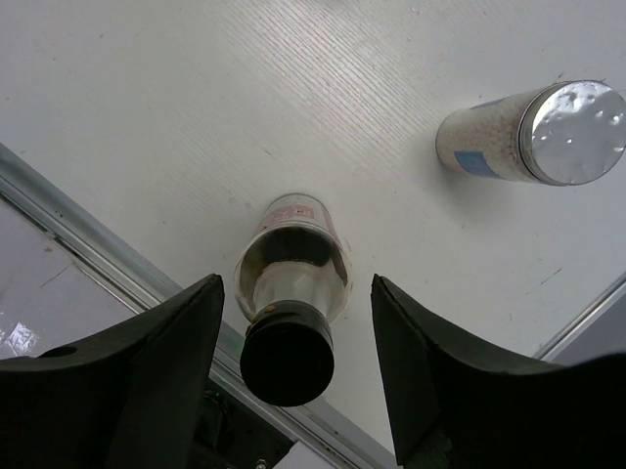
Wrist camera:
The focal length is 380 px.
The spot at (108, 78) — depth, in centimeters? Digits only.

33

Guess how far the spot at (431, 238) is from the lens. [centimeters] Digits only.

38

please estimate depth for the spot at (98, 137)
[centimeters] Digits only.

35

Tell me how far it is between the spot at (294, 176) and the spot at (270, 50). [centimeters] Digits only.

11

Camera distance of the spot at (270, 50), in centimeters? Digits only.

33

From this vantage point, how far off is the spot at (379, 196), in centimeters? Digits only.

36

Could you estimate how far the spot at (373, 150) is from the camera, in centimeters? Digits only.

35

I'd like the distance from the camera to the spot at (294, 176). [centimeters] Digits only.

36

